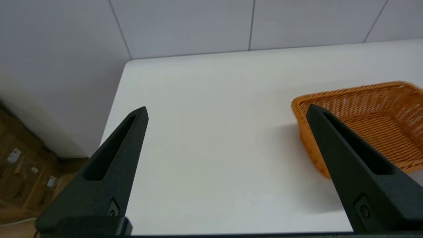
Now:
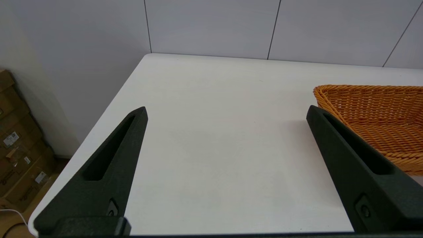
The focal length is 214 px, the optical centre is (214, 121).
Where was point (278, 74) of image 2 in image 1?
[261, 69]
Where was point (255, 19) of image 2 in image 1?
[231, 14]
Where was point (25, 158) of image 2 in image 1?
[32, 168]
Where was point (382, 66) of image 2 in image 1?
[363, 41]
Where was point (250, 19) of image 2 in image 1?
[226, 14]
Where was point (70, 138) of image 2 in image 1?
[69, 142]
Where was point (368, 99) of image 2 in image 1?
[343, 101]
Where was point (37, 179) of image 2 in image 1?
[49, 184]
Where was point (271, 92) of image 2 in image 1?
[254, 94]
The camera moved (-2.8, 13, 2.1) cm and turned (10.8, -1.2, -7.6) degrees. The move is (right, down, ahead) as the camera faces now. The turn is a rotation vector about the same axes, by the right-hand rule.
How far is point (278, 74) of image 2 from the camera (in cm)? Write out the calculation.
Same point in image 1: (261, 69)
Lens distortion: small
Corrected for the turn = (261, 69) rotated by (-10.8, 1.2, 7.6) degrees = (268, 117)
Parallax in y = 117 - 74 = 43 px
Pixels from centre = 117 - 121 = -4 px
Depth = (focal length * move down - pixels from centre * move ahead) / parallax = (214 * 13 - (-4) * 2.1) / 43 = (2782 - (-8.4)) / 43 = 2790.4 / 43 = 64.9 cm
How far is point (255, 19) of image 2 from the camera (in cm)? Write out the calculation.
Same point in image 1: (231, 14)
Lens distortion: small
Corrected for the turn = (231, 14) rotated by (-10.8, 1.2, 7.6) degrees = (245, 63)
Parallax in y = 63 - 19 = 44 px
Pixels from centre = 63 - 121 = -58 px
Depth = (focal length * move down - pixels from centre * move ahead) / parallax = (214 * 13 - (-58) * 2.1) / 44 = (2782 - (-121.8)) / 44 = 2903.8 / 44 = 66.0 cm
